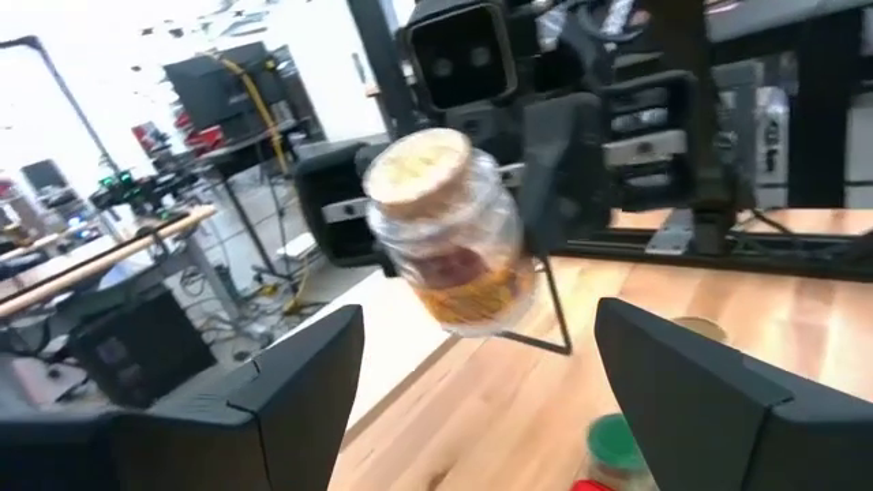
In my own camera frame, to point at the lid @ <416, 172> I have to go up.
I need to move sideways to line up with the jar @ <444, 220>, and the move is 0.9 centimetres to the left.
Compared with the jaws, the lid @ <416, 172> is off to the left.
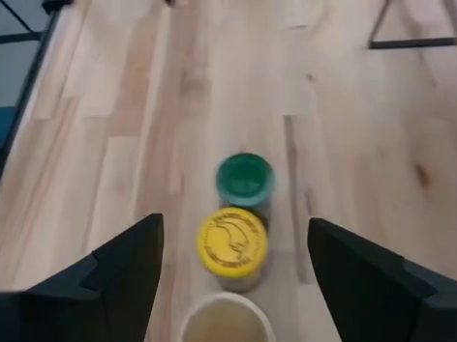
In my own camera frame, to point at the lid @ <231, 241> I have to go down.
